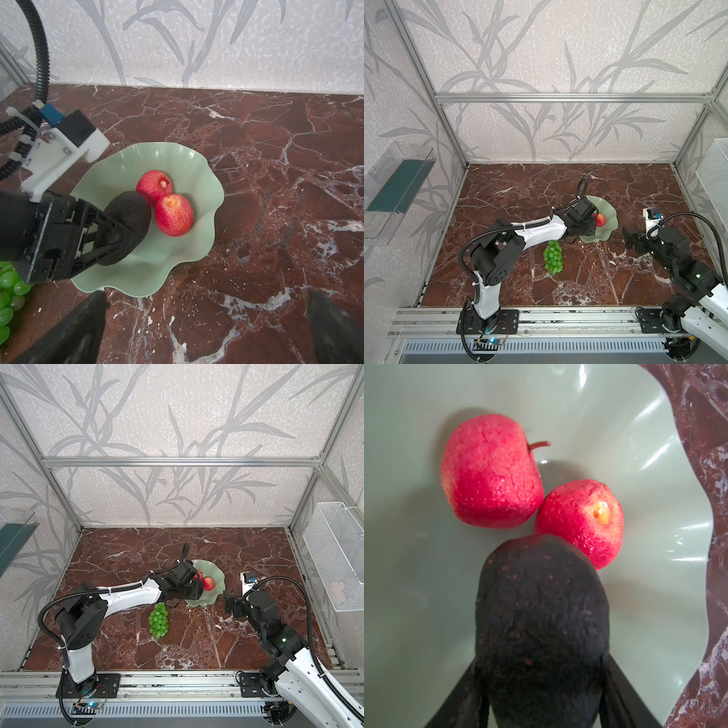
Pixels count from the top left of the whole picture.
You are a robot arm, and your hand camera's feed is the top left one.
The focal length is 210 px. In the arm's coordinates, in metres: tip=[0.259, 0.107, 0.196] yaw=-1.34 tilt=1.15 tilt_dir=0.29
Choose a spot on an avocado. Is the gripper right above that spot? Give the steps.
Avocado: at (128, 206)
Going straight down, the gripper lands at: (221, 337)
Offset right in the image ≈ -0.108 m
Offset up in the image ≈ 0.124 m
Image right, in the arm's axes = (cos(yaw), sin(yaw)) = (cos(-1.34), sin(-1.34)) = (0.229, -0.973)
Image up, in the arm's axes = (-sin(yaw), cos(yaw)) = (0.973, 0.229)
Move = offset right * image right + offset up * image up = -0.108 * (0.229, -0.973) + 0.124 * (0.973, 0.229) = (0.096, 0.133) m
New position = tip + move = (0.259, 0.107) + (0.096, 0.133) = (0.355, 0.240) m
Distance to move = sqrt(0.096^2 + 0.133^2) = 0.164 m
Lined up (within 0.02 m)? 0.164 >= 0.02, so no
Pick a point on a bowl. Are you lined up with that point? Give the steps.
Bowl: at (166, 158)
Going straight down, the gripper lands at: (221, 337)
Offset right in the image ≈ -0.077 m
Offset up in the image ≈ 0.230 m
Image right, in the arm's axes = (cos(yaw), sin(yaw)) = (cos(-1.34), sin(-1.34)) = (0.229, -0.973)
Image up, in the arm's axes = (-sin(yaw), cos(yaw)) = (0.973, 0.229)
Move = offset right * image right + offset up * image up = -0.077 * (0.229, -0.973) + 0.230 * (0.973, 0.229) = (0.206, 0.128) m
New position = tip + move = (0.259, 0.107) + (0.206, 0.128) = (0.465, 0.235) m
Distance to move = sqrt(0.206^2 + 0.128^2) = 0.243 m
Lined up (within 0.02 m)? 0.243 >= 0.02, so no
